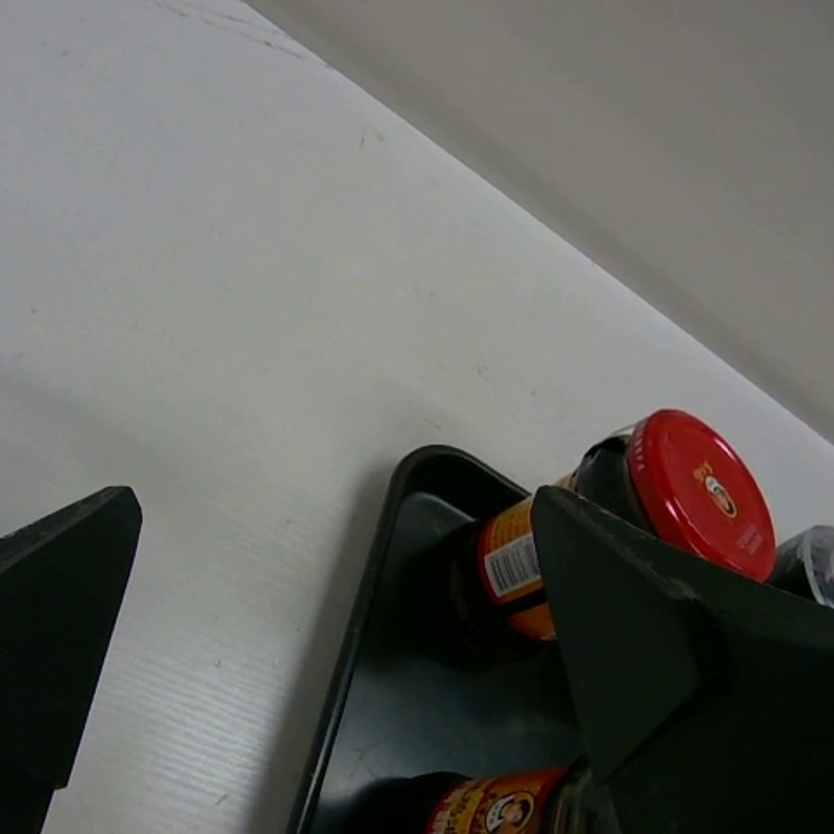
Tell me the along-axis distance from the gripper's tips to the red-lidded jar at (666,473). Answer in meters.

0.047

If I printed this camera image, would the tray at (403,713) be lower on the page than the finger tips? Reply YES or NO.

YES.

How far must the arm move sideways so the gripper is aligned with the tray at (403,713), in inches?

right: 1.0

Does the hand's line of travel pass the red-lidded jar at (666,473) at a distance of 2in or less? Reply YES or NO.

NO.

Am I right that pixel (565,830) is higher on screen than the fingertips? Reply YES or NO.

NO.

